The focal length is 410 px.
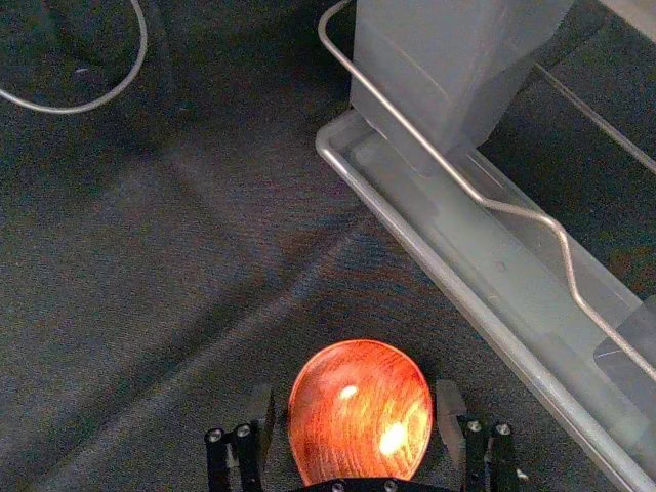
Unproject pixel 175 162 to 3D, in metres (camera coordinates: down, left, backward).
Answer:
(-0.050, 0.090, -0.239)

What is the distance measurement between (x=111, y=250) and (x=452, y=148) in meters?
0.186

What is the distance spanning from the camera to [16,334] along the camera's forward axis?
0.682 feet

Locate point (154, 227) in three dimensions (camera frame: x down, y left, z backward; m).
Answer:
(-0.011, 0.097, -0.227)

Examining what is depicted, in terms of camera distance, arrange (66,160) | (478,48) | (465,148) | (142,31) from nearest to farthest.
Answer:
(478,48) < (465,148) < (66,160) < (142,31)

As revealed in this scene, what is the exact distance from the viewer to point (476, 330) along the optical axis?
205 millimetres

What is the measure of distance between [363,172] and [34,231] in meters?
0.189

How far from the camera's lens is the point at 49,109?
24.6 cm

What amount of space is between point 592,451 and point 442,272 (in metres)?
0.104

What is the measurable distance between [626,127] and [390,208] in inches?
6.60

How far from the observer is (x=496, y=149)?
0.247m

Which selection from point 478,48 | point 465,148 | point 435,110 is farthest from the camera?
point 465,148

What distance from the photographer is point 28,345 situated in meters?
0.206

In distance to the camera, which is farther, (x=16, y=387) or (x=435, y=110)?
(x=16, y=387)

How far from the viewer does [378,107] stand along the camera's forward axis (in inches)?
7.26

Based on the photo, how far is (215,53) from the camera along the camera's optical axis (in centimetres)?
26.6

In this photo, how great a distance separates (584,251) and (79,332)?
26.9 centimetres

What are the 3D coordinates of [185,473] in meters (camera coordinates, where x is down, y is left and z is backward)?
(0.106, 0.067, -0.188)

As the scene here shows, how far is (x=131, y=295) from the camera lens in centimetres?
21.5

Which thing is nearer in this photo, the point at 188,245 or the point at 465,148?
the point at 465,148

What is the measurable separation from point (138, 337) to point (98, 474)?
6.3 cm

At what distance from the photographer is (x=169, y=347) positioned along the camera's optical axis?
0.206m

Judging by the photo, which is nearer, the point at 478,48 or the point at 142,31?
the point at 478,48
